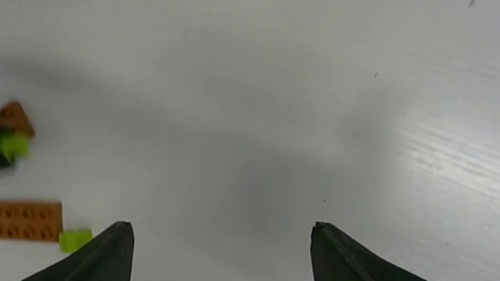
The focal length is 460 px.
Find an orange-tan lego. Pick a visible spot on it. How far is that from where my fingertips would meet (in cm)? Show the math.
Where the fingertips would meet: pixel (220, 232), depth ≈ 14.9 cm
Orange-tan lego: pixel (31, 221), depth ≈ 36.0 cm
Forward = object depth - fingertip depth = 36.0 - 14.9 = 21.1 cm
Right of the fingertips ≈ -15.4 cm
Down from the fingertips ≈ 2.2 cm
Total distance = √(forward² + right² + down²) = √(21.1² + (-15.4)² + 2.2²) = 26.2 cm
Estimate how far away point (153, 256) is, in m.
0.341
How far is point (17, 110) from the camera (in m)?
0.357
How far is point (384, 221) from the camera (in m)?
0.292
